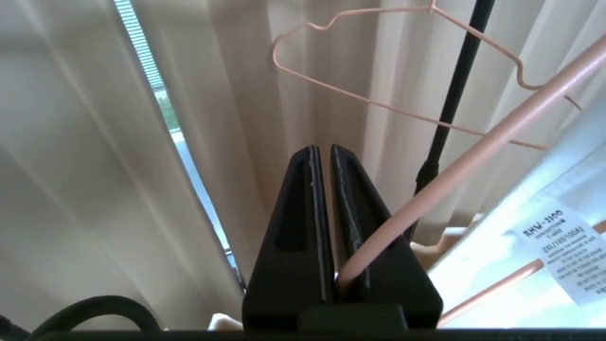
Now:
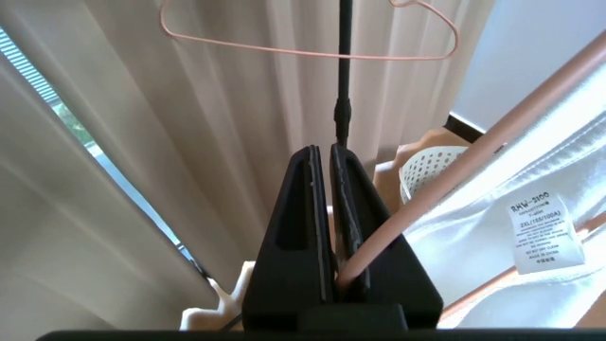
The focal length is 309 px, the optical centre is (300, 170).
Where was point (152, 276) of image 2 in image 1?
[197, 273]
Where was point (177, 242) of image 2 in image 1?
[226, 247]
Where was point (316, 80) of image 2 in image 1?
[404, 131]
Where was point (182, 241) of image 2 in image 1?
[231, 246]
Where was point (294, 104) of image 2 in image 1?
[376, 149]
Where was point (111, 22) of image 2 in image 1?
[229, 44]
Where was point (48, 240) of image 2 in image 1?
[124, 217]
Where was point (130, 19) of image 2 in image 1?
[245, 44]
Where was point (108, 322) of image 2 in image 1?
[151, 306]
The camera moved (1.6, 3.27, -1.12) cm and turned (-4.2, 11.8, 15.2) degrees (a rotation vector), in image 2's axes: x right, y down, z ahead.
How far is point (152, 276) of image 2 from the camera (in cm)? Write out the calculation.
In image 1: (197, 273)
Lens distortion: small
Corrected for the turn = (197, 273) rotated by (4.2, -11.8, -15.2) degrees = (155, 289)
Disparity in y = 289 - 276 = 13 px
Pixels from centre = 289 - 170 = 119 px
Depth = (focal length * move down - pixels from centre * move ahead) / disparity = (309 * 3.27 - 119 * (-1.12)) / 13 = (1010.43 - (-133.28)) / 13 = 1143.71 / 13 = 88.0 cm
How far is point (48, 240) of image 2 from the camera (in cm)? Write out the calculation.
In image 1: (124, 217)
Lens distortion: small
Corrected for the turn = (124, 217) rotated by (4.2, -11.8, -15.2) degrees = (51, 259)
Disparity in y = 259 - 240 = 19 px
Pixels from centre = 259 - 170 = 89 px
Depth = (focal length * move down - pixels from centre * move ahead) / disparity = (309 * 3.27 - 89 * (-1.12)) / 19 = (1010.43 - (-99.68)) / 19 = 1110.11 / 19 = 58.4 cm
